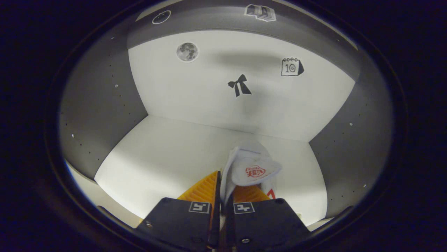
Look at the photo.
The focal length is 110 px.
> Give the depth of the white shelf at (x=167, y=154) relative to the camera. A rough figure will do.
Depth: 196 mm.
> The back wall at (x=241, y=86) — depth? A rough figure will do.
The depth is 175 mm.
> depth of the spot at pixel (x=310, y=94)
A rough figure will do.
I'd say 152 mm.
